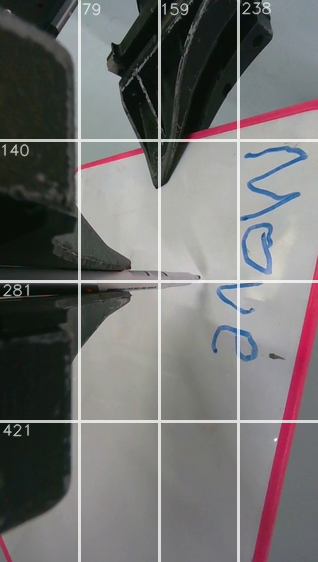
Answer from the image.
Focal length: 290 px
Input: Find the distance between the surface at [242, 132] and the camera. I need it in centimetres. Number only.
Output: 19.3
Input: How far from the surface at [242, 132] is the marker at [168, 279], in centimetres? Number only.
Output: 11.8
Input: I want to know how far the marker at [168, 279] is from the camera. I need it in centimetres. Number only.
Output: 15.8
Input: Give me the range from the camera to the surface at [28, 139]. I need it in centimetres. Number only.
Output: 3.1
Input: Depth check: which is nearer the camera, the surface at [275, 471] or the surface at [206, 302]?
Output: surface at [275, 471]
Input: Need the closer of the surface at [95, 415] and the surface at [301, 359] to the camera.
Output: surface at [301, 359]
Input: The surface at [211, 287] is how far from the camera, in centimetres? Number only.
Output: 18.7
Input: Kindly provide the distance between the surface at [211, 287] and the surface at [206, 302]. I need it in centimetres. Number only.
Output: 1.0
